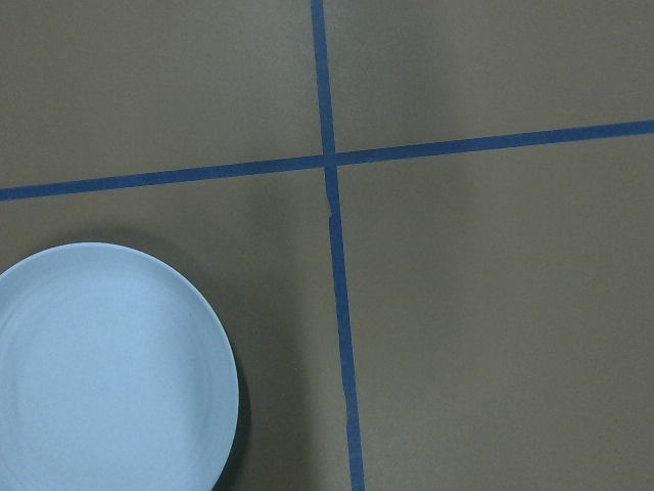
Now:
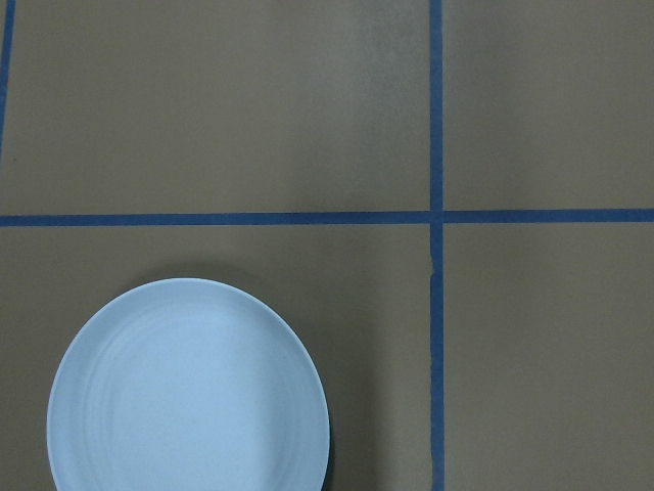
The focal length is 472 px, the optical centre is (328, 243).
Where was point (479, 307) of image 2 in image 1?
[378, 244]
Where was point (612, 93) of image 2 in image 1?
[486, 25]
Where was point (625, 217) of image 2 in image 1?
[506, 143]
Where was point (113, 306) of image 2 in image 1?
[5, 281]
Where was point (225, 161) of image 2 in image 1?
[112, 122]
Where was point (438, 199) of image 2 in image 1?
[330, 142]
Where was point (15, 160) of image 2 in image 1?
out of view
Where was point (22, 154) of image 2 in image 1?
out of view
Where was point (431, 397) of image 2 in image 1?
[339, 336]
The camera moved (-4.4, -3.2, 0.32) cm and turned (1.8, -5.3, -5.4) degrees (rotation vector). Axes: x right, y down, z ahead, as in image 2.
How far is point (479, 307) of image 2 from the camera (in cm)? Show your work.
Match in image 1: (378, 244)
Lens distortion: small
Corrected for the turn = (378, 244) rotated by (-1.8, 5.3, 5.4) degrees = (422, 266)
Disparity in x = 422 - 479 = -57 px
Pixels from centre = 422 - 328 = 94 px
Depth = (focal length × move right - pixels from centre × move ahead) / disparity = (472 × (-4.4) - 94 × 0.32) / (-57) = (-2076.8 - 30.08) / (-57) = -2106.88 / (-57) = 37.0 cm
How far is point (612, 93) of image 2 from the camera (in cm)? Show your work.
Match in image 1: (486, 25)
Lens distortion: small
Corrected for the turn = (486, 25) rotated by (-1.8, 5.3, 5.4) degrees = (554, 53)
Disparity in x = 554 - 612 = -58 px
Pixels from centre = 554 - 328 = 226 px
Depth = (focal length × move right - pixels from centre × move ahead) / disparity = (472 × (-4.4) - 226 × 0.32) / (-58) = (-2076.8 - 72.32) / (-58) = -2149.12 / (-58) = 37.1 cm
